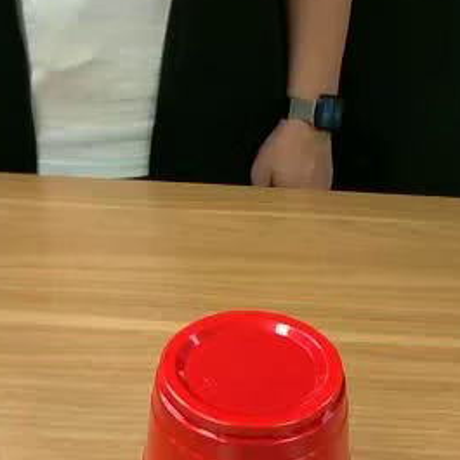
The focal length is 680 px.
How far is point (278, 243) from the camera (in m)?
0.544
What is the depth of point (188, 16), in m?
0.636
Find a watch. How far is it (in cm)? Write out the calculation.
Location: (322, 111)
Edge pixels: (287, 113), (342, 113)
Size in pixels = 342 - 287 = 55 px
Physical size ≈ 5.5 cm
Distance = focal length × physical size / size in pixels = 680 × 5.5 / 55 = 68.0 cm
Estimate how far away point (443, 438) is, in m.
0.352
